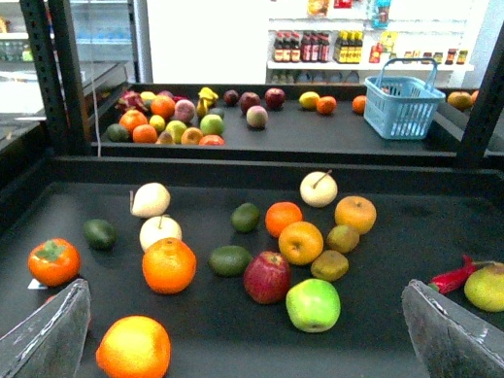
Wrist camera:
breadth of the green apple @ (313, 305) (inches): 3.3
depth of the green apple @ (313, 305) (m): 0.588
